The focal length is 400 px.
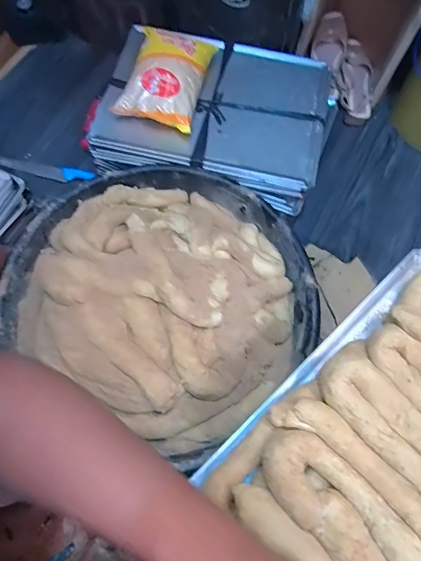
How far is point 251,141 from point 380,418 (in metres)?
0.582

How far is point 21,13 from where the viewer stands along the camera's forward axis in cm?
101.6

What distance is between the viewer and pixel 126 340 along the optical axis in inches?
24.58

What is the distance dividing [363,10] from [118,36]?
60.7cm

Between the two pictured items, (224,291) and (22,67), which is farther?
(22,67)

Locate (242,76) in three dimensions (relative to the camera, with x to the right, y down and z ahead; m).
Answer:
(0.069, -0.447, 0.867)

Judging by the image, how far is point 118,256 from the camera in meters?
0.726

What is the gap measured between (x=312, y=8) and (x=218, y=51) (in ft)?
0.750

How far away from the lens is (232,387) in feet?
2.163

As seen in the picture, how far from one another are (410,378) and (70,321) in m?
0.510

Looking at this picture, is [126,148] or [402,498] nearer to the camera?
[402,498]

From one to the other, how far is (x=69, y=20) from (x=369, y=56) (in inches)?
31.77

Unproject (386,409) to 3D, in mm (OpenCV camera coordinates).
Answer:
(192, 140, 431)

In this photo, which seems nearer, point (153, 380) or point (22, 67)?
point (153, 380)

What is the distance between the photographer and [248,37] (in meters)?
0.886

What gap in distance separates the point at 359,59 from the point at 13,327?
3.387ft

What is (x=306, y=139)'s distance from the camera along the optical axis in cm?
80.6

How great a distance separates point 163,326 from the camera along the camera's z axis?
0.651 meters

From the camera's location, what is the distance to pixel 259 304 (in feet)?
2.285

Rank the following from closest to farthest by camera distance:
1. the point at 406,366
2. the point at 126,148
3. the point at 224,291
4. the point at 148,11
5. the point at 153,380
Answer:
the point at 406,366 → the point at 153,380 → the point at 224,291 → the point at 126,148 → the point at 148,11

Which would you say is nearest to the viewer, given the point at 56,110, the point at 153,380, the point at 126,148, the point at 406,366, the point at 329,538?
the point at 329,538

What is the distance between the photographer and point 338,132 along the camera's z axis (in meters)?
1.009

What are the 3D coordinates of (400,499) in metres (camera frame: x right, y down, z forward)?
(0.186, 0.215, 0.389)
